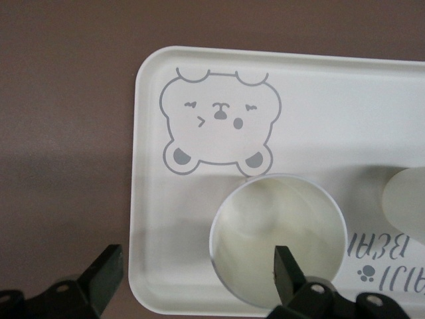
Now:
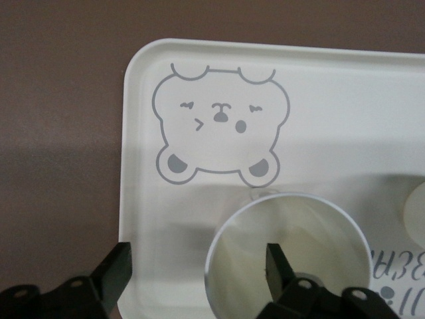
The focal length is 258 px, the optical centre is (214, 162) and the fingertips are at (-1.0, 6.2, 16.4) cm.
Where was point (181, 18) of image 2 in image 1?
[185, 28]
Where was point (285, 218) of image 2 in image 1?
[277, 205]
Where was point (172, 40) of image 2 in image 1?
[177, 47]
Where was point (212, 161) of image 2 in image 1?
[213, 154]
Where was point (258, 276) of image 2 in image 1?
[256, 256]
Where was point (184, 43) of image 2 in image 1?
[188, 50]
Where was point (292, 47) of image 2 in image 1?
[283, 53]
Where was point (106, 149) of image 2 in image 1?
[118, 144]
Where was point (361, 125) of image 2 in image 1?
[345, 122]
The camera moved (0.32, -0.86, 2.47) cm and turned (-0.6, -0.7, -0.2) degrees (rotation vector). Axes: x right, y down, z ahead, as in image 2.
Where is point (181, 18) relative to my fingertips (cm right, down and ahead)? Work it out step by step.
Same point in image 1: (185, 28)
Lens distortion: small
With the camera's turn undone = (185, 28) rotated by (0.6, 0.7, 0.2) degrees = (189, 25)
Parallax in x = 189 - 181 = 8 px, too small to triangulate
Estimated depth ≈ 19.4 cm
Right of the camera = (x - centre x) * depth / focal length = (181 - 214) * 19.4 / 258 = -2.5 cm
Down from the camera = (y - centre y) * depth / focal length = (18 - 162) * 19.4 / 258 = -10.8 cm
Offset = (right, down, depth) - fingertips = (-2.5, -10.8, 19.4) - (-1.0, 6.2, 16.4) = (-1.5, -17.0, 3.0) cm
Would the fingertips close on that exact spot? no
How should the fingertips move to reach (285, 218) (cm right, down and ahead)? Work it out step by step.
Same point in image 1: (277, 205)
Lens distortion: small, but the shift is too small to rely on once the turn is undone
Estimated depth ≈ 19.7 cm
Right of the camera = (x - centre x) * depth / focal length = (285 - 214) * 19.7 / 258 = 5.4 cm
Down from the camera = (y - centre y) * depth / focal length = (218 - 162) * 19.7 / 258 = 4.3 cm
Offset = (right, down, depth) - fingertips = (5.4, 4.3, 19.7) - (-1.0, 6.2, 16.4) = (6.4, -1.9, 3.3) cm
Would the fingertips close on that exact spot? no
